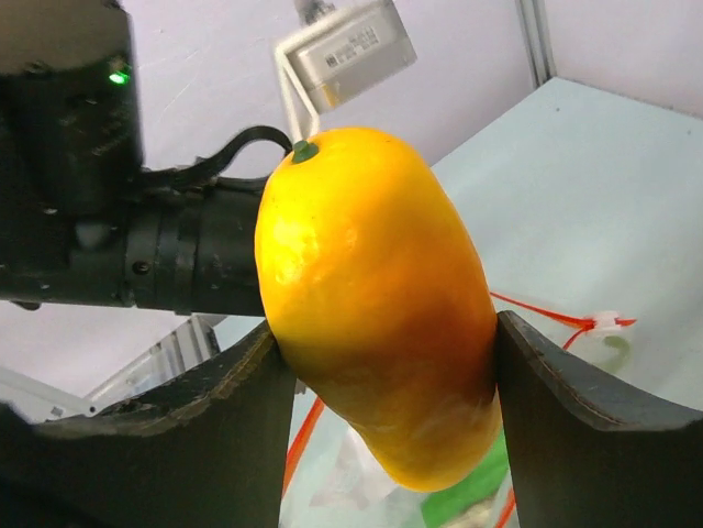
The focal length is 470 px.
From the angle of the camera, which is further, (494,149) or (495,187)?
(494,149)

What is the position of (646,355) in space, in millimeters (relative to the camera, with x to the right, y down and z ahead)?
(279, 87, 418)

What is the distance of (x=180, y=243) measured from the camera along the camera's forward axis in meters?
0.184

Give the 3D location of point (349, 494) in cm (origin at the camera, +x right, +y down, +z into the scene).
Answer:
(-0.1, 23.0, 47.1)

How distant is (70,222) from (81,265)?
1.7 centimetres

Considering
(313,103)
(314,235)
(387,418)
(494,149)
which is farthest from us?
(494,149)

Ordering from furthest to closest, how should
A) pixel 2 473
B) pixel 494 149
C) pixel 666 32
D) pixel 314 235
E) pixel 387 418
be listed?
1. pixel 494 149
2. pixel 666 32
3. pixel 387 418
4. pixel 314 235
5. pixel 2 473

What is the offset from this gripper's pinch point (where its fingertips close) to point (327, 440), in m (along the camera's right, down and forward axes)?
(-0.040, 0.176, 0.375)

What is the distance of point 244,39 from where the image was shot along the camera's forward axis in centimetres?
61.1

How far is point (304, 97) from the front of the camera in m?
0.167

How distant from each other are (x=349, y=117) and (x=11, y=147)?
62.5 cm

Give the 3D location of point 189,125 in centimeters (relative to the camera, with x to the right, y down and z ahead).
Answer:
(-20.9, -17.9, 63.8)

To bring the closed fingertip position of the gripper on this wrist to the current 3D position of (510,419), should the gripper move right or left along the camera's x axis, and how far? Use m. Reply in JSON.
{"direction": "right", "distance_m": 0.027}

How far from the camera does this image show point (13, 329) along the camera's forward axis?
0.695m

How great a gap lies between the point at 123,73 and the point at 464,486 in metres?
0.417

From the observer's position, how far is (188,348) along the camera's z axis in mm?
749

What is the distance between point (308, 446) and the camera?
0.532 meters

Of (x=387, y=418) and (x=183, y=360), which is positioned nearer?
(x=387, y=418)

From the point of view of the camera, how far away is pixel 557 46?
753mm

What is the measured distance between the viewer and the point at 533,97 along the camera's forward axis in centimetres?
77.3

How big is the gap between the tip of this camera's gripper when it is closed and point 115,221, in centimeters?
10.9

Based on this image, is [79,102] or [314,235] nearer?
[314,235]

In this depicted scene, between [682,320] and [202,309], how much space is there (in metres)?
0.441

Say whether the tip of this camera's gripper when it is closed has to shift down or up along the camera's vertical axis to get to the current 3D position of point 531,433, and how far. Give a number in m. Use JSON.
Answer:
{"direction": "down", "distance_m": 0.021}

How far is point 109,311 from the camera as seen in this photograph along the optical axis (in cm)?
74.1

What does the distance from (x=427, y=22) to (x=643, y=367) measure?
0.560 m

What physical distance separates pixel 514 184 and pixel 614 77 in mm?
242
